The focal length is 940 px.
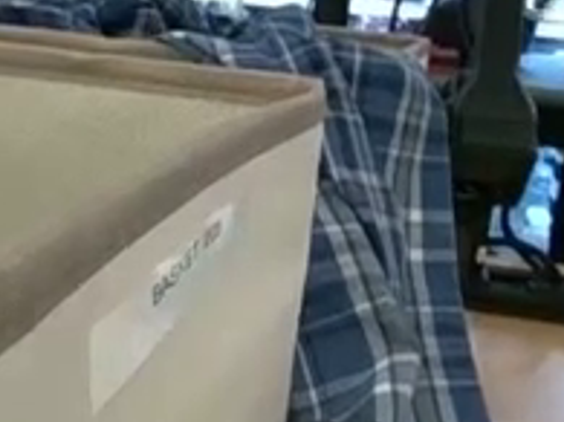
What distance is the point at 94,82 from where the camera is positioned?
31.0 centimetres

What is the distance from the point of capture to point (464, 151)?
2.311 ft

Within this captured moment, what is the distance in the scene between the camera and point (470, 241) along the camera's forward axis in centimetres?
74.7

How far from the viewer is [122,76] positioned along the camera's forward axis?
0.31 m

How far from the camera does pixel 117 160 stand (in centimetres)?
31.2

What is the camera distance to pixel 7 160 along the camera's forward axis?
319 millimetres

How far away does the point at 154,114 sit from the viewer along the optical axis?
1.003 ft

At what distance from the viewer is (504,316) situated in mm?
724
